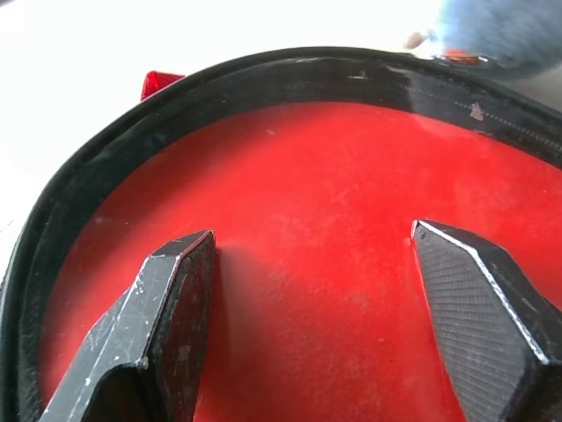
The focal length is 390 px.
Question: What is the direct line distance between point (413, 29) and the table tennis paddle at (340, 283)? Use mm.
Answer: 119 millimetres.

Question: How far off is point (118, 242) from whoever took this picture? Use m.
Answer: 0.105 metres.

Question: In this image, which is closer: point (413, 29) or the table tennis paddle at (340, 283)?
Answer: The table tennis paddle at (340, 283).

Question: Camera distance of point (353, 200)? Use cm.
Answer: 11.7 centimetres.

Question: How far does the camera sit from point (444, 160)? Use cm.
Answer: 12.6 centimetres.

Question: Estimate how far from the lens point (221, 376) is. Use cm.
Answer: 8.9 centimetres.

